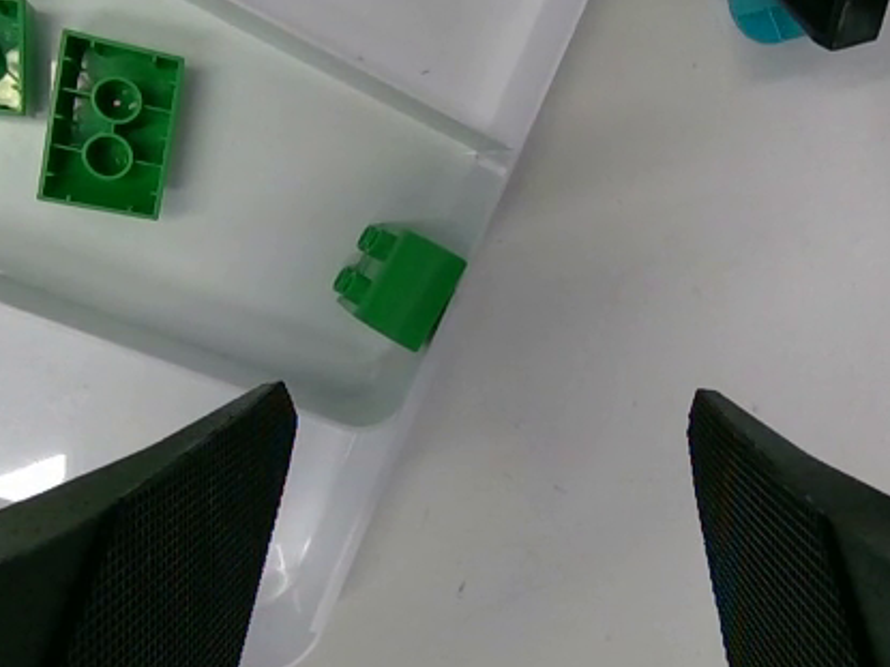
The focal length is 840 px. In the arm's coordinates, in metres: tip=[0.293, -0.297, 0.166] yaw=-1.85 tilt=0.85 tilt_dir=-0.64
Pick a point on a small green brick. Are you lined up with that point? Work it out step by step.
Small green brick: pixel (397, 290)
Going straight down, the gripper lands at: (360, 320)
Error right in the picture ≈ 0.010 m
Error up in the picture ≈ 0.009 m
Picture right, in the arm's axes = (cos(yaw), sin(yaw)) = (cos(-1.85), sin(-1.85)) = (-0.276, -0.961)
Picture up, in the arm's axes = (-sin(yaw), cos(yaw)) = (0.961, -0.276)
Move = error right × picture right + error up × picture up = 0.010 × (-0.276, -0.961) + 0.009 × (0.961, -0.276) = (0.006, -0.012) m
New position = tip + move = (0.293, -0.297) + (0.006, -0.012) = (0.299, -0.309) m
Length of the move = √(0.006² + (-0.012)²) = 0.013 m
Lined up (within 0.02 m)? 0.013 < 0.02, so yes
